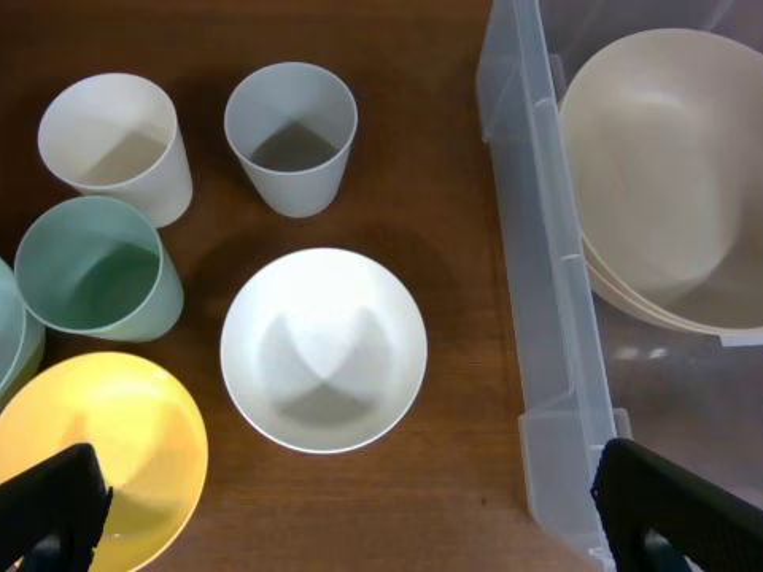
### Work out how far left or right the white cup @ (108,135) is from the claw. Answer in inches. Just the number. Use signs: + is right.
-6.4

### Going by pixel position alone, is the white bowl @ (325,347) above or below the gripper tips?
above

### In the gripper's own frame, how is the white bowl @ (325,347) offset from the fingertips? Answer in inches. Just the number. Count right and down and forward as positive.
-0.8, 4.5, 8.7

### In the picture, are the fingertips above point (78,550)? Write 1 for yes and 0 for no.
1

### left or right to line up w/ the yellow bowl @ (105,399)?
left

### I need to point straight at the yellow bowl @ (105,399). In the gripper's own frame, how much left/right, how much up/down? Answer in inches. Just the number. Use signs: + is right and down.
-6.2, 5.3

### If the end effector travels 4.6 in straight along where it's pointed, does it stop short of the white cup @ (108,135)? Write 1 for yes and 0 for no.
1

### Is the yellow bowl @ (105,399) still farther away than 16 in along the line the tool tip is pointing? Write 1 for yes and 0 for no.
0

